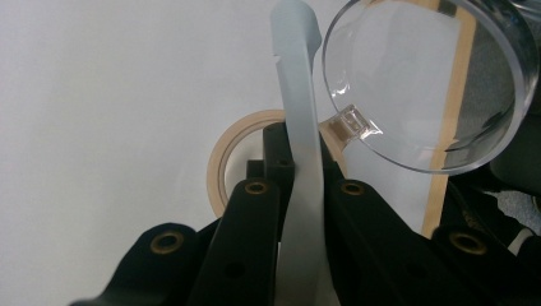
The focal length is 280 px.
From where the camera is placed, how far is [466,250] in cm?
6.0

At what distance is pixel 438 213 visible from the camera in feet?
0.86

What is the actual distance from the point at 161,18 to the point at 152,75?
0.188ft

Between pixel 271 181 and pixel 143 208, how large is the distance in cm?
19.2

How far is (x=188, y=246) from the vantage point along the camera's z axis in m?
0.06

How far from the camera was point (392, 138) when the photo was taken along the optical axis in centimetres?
13.9

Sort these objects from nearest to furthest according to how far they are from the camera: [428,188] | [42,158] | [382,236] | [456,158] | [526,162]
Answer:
[382,236] → [456,158] → [42,158] → [428,188] → [526,162]

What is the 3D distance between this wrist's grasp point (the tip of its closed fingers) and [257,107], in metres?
0.15

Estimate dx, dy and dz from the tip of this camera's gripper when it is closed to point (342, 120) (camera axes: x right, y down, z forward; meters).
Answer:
(0.035, -0.013, 0.045)

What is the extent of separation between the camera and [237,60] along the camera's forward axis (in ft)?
0.86

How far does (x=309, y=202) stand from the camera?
8.4cm

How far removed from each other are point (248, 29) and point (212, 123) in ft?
0.32

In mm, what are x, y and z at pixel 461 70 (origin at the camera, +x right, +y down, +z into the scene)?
(198, -86, 285)

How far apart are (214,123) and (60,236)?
0.520 feet

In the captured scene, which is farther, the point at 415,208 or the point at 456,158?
the point at 415,208

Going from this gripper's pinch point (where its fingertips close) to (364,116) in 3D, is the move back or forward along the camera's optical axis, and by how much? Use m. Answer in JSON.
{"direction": "forward", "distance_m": 0.038}

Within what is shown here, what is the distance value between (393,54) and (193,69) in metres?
0.20

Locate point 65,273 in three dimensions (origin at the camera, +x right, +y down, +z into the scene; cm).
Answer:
(-16.7, 9.8, 22.4)

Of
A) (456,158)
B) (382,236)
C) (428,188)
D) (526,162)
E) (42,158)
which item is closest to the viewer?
(382,236)

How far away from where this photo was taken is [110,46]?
25.2cm

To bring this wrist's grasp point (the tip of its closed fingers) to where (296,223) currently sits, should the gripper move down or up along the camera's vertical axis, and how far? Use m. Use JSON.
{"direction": "down", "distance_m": 0.025}

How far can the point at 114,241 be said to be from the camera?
0.756 ft

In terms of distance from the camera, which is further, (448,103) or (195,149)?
(448,103)

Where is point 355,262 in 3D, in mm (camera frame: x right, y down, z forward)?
(18, 24, 60)

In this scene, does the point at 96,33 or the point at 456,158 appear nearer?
the point at 456,158

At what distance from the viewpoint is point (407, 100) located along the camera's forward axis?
27.3 cm

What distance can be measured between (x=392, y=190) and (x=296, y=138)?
0.654ft
